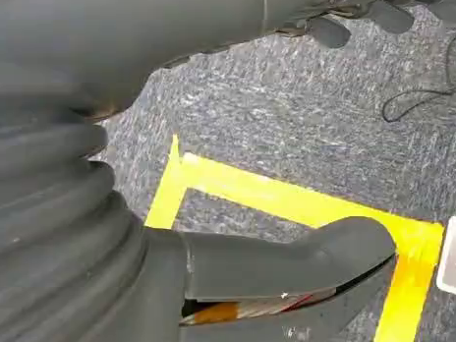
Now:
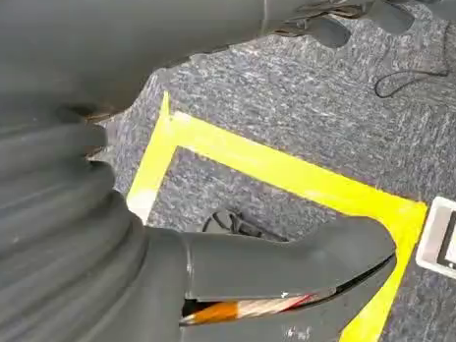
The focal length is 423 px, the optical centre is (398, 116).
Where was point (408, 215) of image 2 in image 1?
[425, 238]
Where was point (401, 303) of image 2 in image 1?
[425, 331]
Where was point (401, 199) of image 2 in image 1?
[416, 221]
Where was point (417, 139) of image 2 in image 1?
[427, 160]
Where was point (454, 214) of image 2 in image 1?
out of view
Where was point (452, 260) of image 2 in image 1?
out of view
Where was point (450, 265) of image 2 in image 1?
out of view
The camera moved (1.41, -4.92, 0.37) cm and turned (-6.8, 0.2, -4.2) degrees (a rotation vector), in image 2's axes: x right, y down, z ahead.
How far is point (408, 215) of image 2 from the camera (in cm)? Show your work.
Same point in image 1: (425, 238)
Lens distortion: small
Without the rotation = (425, 238) rotated by (6.8, -0.2, 4.2) degrees = (416, 187)
Parallax in y = 187 - 215 = -28 px
Pixels from centre = 187 - 116 = 71 px
Depth = (focal length × move down - pixels from centre × move ahead) / parallax = (423 × (-4.92) - 71 × 0.37) / (-28) = (-2081.16 - 26.27) / (-28) = -2107.43 / (-28) = 75.3 cm
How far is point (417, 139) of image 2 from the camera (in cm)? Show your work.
Same point in image 1: (427, 160)
Lens distortion: small
Without the rotation = (427, 160) rotated by (6.8, -0.2, 4.2) degrees = (424, 112)
Parallax in y = 112 - 139 = -27 px
Pixels from centre = 112 - 116 = -4 px
Depth = (focal length × move down - pixels from centre × move ahead) / parallax = (423 × (-4.92) - (-4) × 0.37) / (-27) = (-2081.16 - (-1.48)) / (-27) = -2079.68 / (-27) = 77.0 cm
